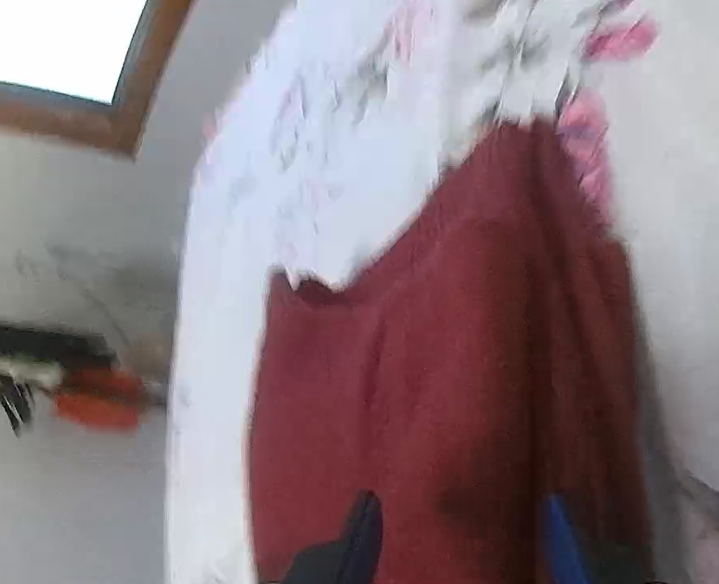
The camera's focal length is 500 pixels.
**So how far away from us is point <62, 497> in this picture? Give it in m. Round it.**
1.93

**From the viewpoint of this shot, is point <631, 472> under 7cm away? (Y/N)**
N.

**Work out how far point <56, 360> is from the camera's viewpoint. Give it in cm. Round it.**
189

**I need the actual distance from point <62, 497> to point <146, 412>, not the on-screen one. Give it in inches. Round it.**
24

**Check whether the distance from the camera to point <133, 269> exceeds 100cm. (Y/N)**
Y.

